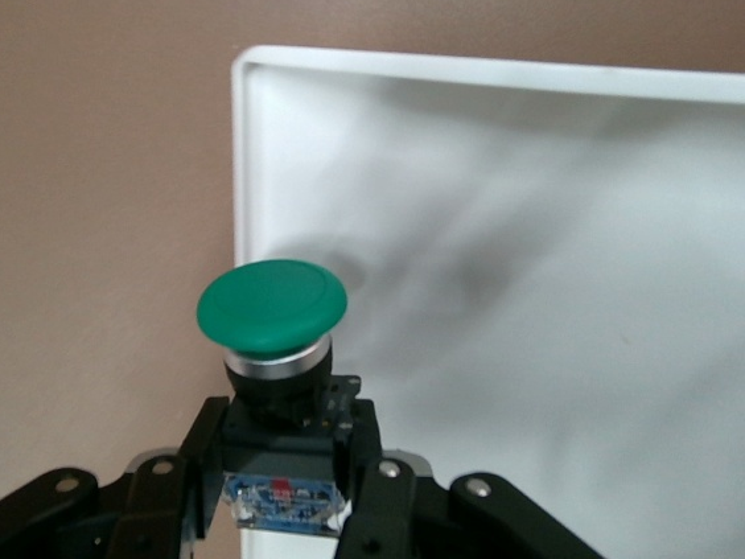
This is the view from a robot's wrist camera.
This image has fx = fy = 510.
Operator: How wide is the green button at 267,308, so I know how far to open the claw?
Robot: 3.7 centimetres
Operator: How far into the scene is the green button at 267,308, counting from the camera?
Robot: 12.6 centimetres
